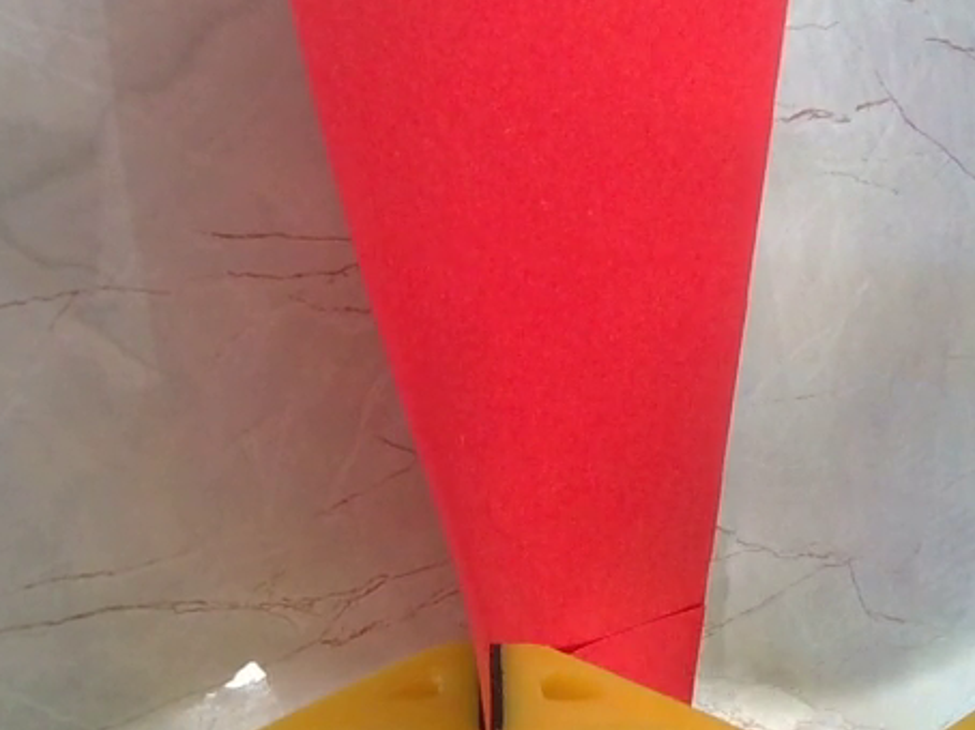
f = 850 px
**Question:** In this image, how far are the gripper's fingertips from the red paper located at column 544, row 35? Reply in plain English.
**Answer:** The fingertips are 81 mm from the red paper located at column 544, row 35.

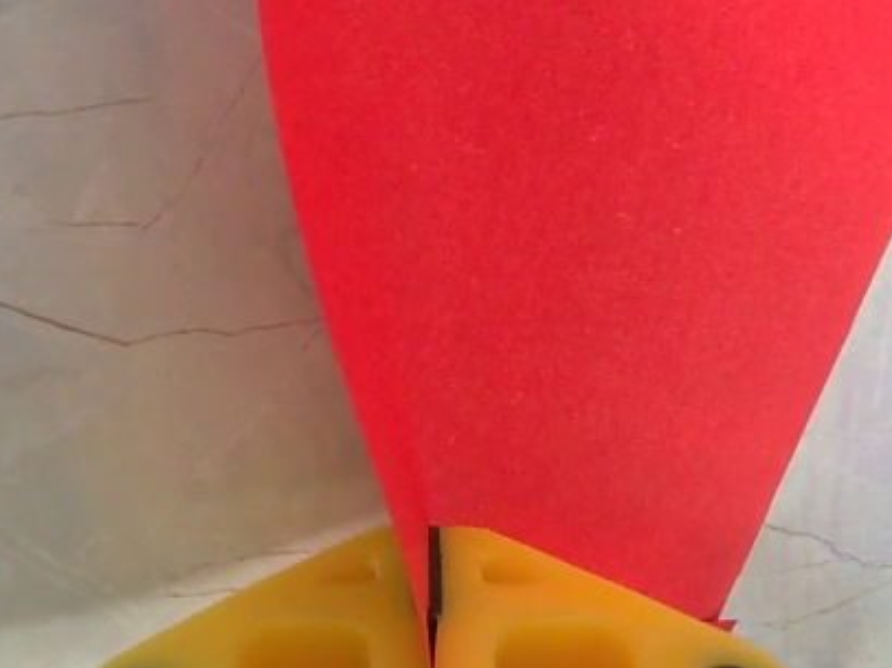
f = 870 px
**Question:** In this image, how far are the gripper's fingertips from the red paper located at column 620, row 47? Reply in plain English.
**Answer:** The fingertips are 61 mm from the red paper.

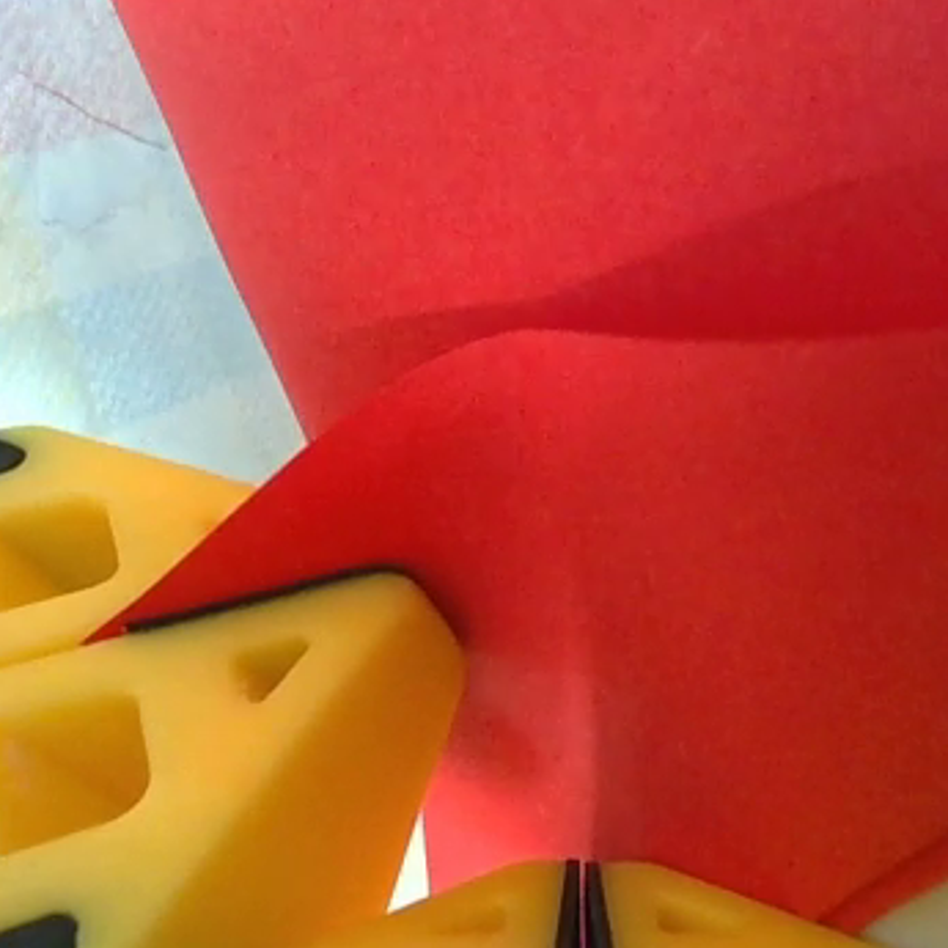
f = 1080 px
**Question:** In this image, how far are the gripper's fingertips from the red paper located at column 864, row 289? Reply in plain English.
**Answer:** The fingertips are 63 mm from the red paper located at column 864, row 289.

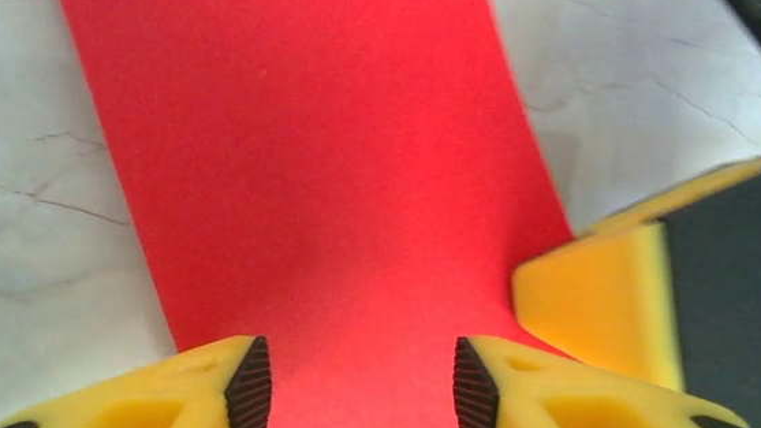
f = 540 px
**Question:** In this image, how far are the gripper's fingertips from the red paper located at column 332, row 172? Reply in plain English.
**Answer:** The fingertips are 42 mm from the red paper.

